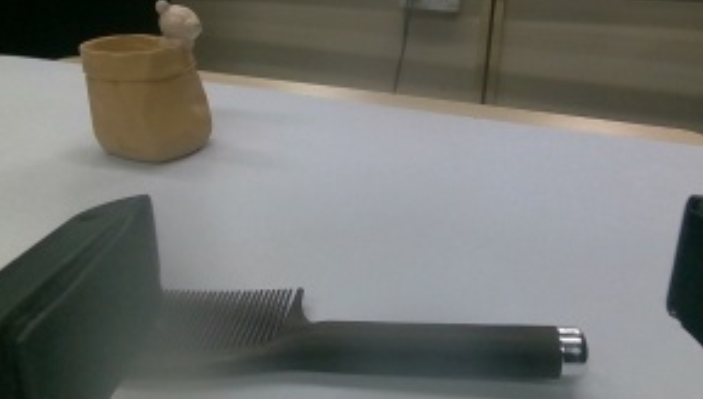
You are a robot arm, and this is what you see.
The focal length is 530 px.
**Question:** Is the surface at (322, 62) nearer the camera than the surface at (670, 110), or is it the reverse?
**Answer:** The surface at (670, 110).

**Question:** Quick one: depth of the surface at (159, 186)?
**Answer:** 35cm.

**Question:** Tell me the distance from the camera to the surface at (341, 322).
**Answer:** 21cm.

**Question:** Which one is farther, camera-wise: the surface at (210, 64) or the surface at (417, 208)?
**Answer:** The surface at (210, 64).

